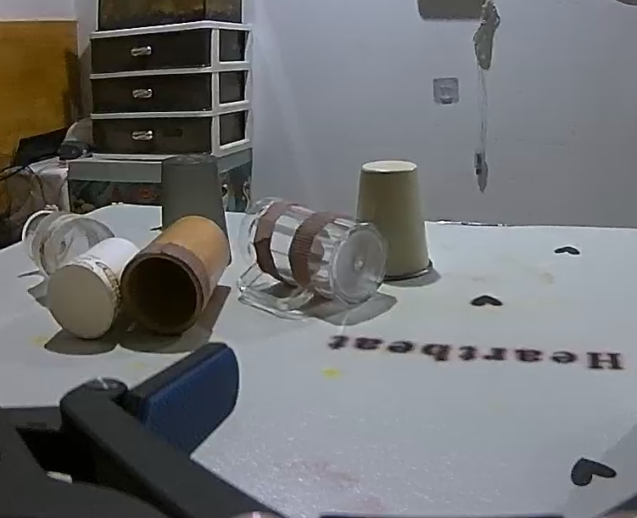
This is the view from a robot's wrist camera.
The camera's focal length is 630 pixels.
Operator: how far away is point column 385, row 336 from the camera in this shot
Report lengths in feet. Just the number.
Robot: 1.6
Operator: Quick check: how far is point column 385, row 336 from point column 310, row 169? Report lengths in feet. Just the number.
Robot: 3.3
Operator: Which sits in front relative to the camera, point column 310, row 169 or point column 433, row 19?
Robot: point column 433, row 19
